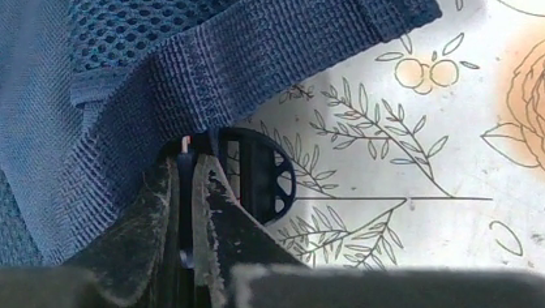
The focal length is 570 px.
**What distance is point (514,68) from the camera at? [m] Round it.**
0.17 meters.

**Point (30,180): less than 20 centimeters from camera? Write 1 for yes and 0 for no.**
1

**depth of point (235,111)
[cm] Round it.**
13 centimeters.

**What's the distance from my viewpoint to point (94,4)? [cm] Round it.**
14 centimeters.

